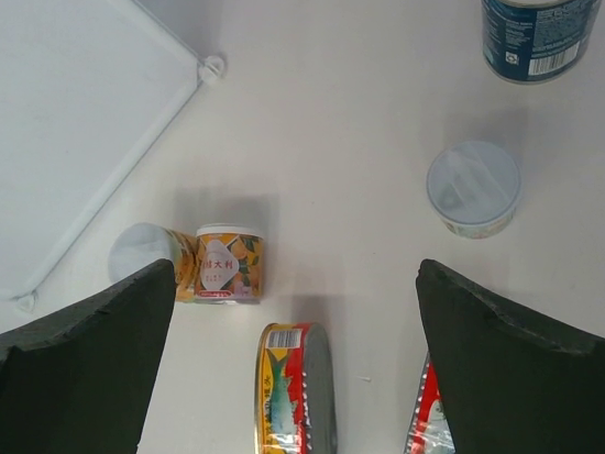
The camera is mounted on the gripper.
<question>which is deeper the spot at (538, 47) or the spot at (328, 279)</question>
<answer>the spot at (328, 279)</answer>
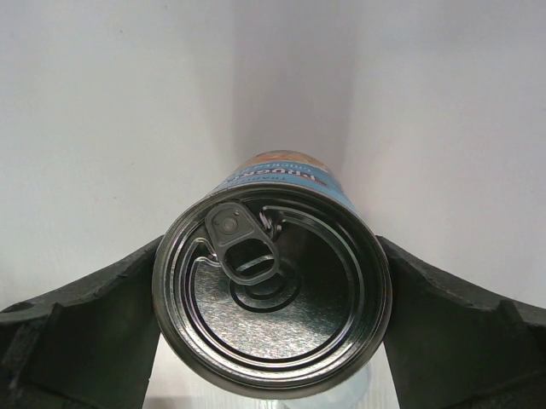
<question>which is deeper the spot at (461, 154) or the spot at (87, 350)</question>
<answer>the spot at (461, 154)</answer>
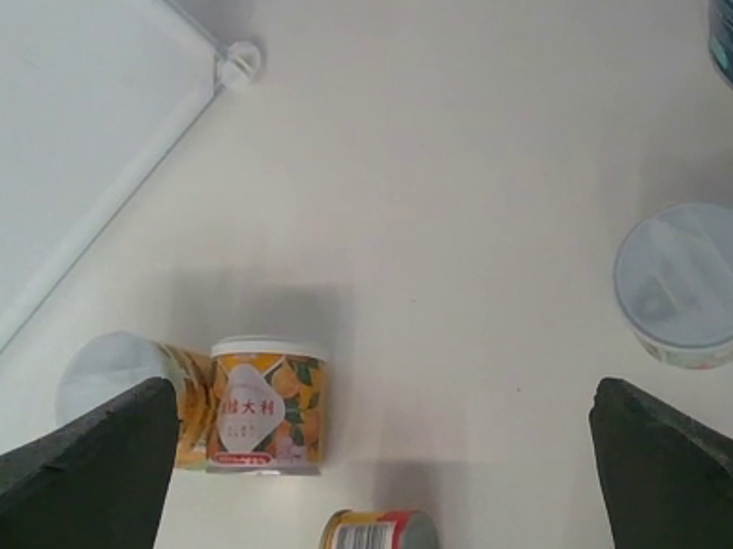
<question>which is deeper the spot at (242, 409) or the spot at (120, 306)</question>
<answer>the spot at (120, 306)</answer>
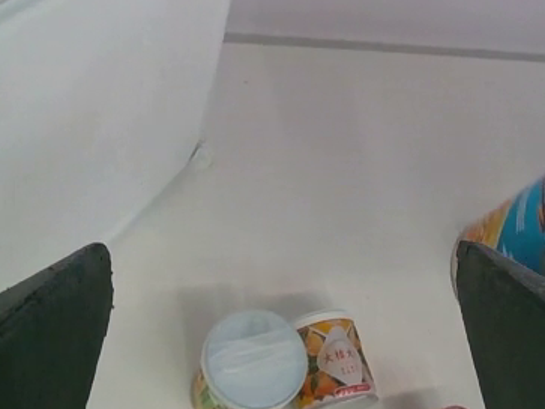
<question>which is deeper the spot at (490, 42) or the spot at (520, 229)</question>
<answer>the spot at (490, 42)</answer>
